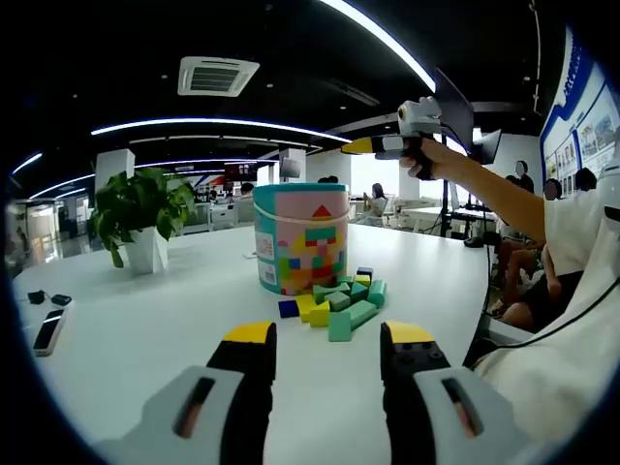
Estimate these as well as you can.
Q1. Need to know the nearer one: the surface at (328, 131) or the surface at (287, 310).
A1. The surface at (287, 310)

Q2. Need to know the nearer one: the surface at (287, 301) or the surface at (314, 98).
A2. The surface at (287, 301)

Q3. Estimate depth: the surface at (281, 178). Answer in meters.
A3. 3.71 m

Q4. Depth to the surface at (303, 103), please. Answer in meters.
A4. 3.45 m

